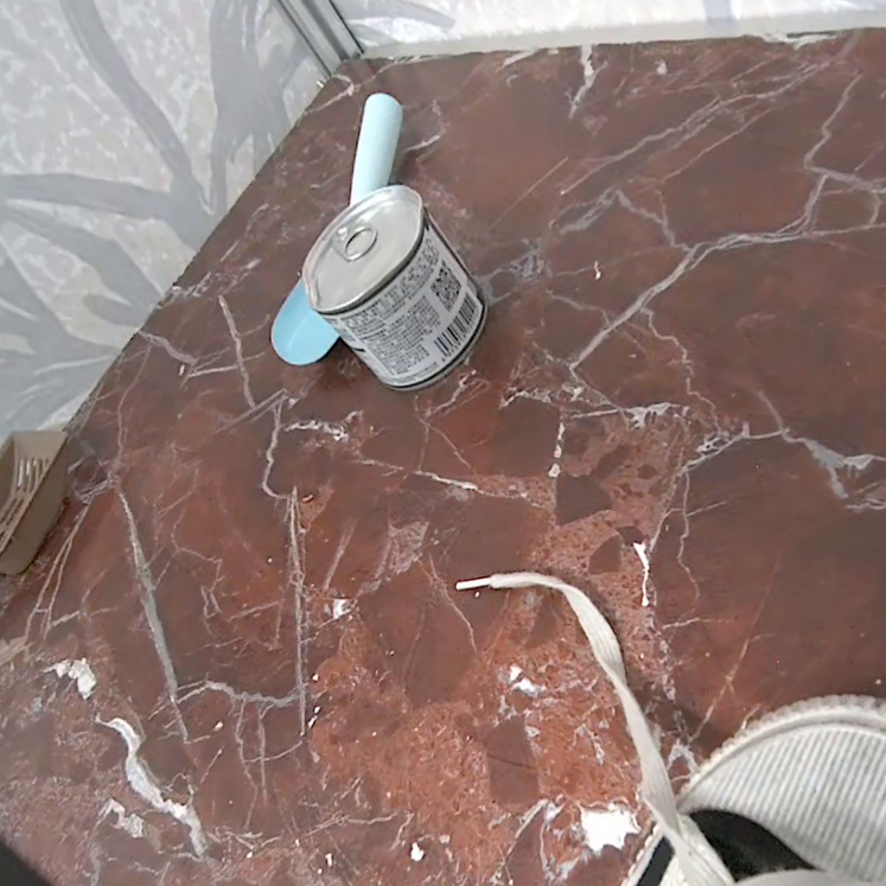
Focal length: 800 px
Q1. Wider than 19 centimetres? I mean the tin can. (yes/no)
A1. no

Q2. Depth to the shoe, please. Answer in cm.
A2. 20.0

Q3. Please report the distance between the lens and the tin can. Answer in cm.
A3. 38.1

